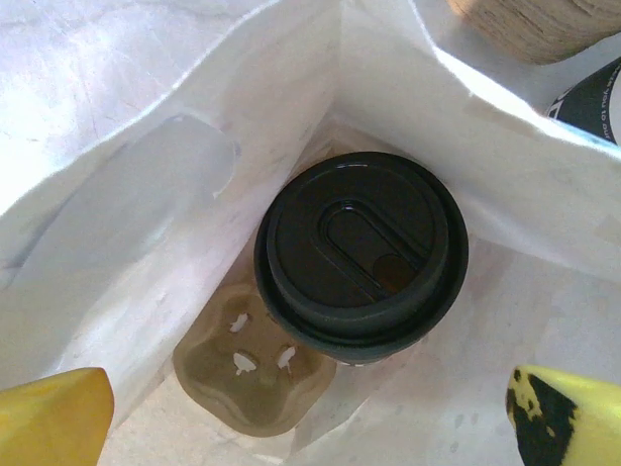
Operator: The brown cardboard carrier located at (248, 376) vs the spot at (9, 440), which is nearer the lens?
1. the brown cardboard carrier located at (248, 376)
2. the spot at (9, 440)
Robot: 2
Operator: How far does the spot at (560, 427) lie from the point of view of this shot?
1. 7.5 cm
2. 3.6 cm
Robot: 1
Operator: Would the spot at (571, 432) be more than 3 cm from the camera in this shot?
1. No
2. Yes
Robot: 2
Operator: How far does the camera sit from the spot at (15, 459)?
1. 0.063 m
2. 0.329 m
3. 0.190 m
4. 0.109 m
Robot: 1
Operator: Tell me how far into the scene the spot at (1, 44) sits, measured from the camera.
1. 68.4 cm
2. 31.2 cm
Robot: 2
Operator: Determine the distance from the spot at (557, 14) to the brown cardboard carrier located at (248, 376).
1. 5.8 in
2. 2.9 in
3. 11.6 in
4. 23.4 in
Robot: 3
